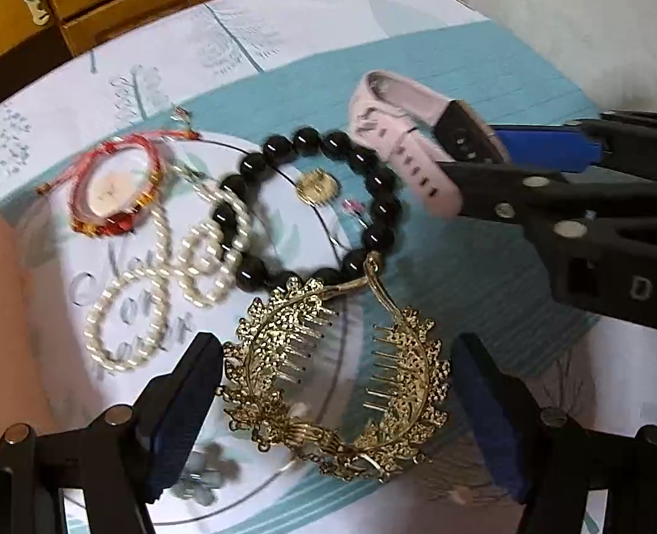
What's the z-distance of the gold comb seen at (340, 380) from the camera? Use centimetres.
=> 14.5
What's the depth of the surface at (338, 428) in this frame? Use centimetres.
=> 13.7
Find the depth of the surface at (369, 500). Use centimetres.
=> 12.4
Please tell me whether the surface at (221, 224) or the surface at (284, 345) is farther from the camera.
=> surface at (221, 224)
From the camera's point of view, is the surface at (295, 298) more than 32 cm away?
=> no
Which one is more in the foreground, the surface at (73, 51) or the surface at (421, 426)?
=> surface at (421, 426)
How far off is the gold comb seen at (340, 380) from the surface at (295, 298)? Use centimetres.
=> 4.0
